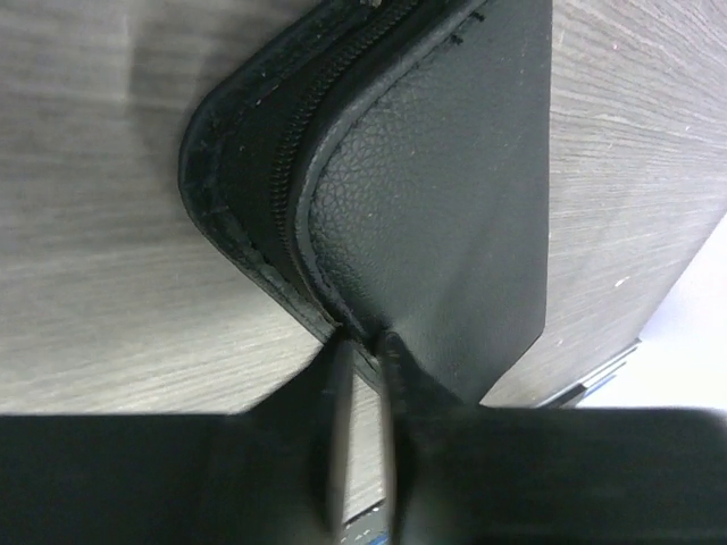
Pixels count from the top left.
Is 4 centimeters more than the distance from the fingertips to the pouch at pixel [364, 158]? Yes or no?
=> no
